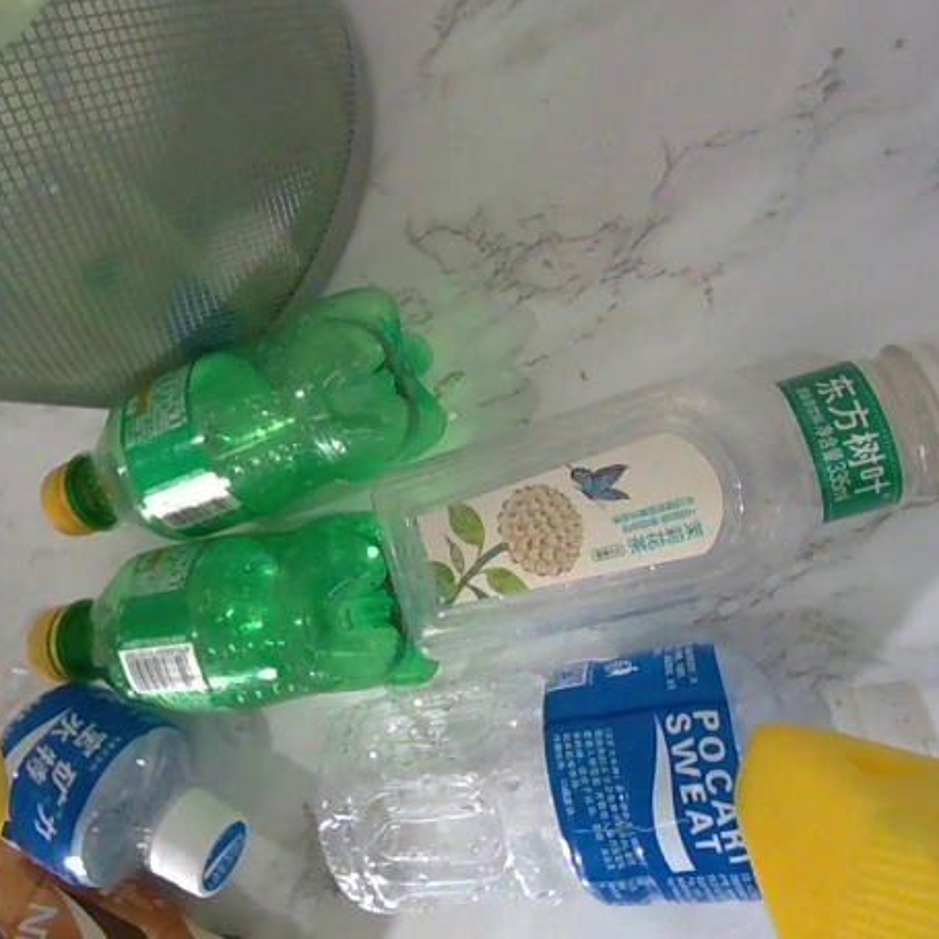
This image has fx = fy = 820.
### Is nudging the yellow cap at column 67, row 521 to the left in the camera frame the way to close the gap between it and the gripper?
no

### If only the yellow cap at column 67, row 521 can be moved, which way, right or left, should it go in the camera image to line up with the gripper?
right

### Does the green bottle at column 314, row 403 come before or after the image centre in a left-to-right scan?
before

